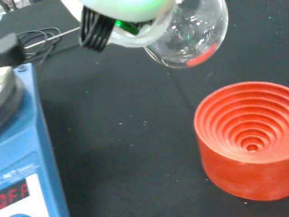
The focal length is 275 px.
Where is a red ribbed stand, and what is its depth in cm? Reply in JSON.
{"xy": [246, 159], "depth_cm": 20.2}
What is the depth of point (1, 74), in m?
0.287
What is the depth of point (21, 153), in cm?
24.8
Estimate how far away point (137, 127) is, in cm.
32.3
